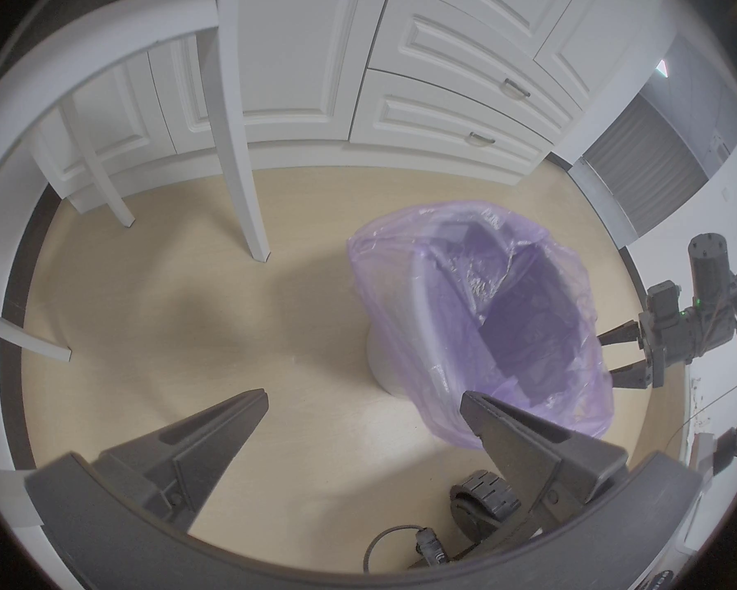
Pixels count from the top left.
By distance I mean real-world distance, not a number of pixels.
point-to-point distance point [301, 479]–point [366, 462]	10.3 centimeters
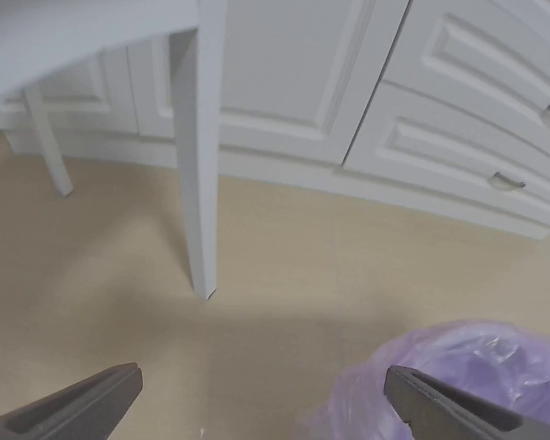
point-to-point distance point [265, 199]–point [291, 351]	30.0 centimeters
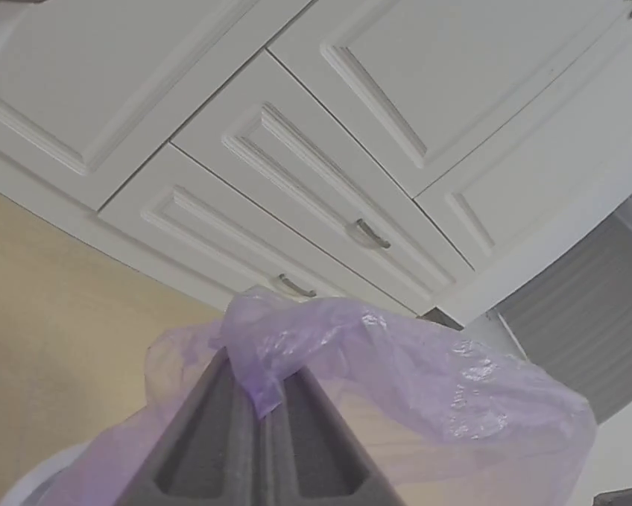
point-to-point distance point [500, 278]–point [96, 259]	216.2 centimeters
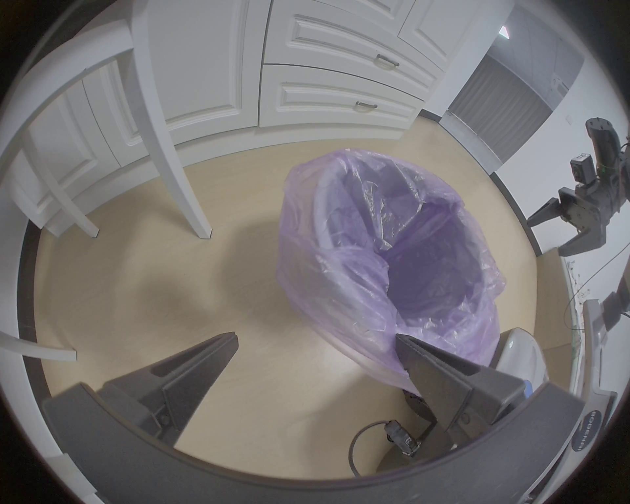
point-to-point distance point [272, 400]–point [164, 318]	25.5 centimeters
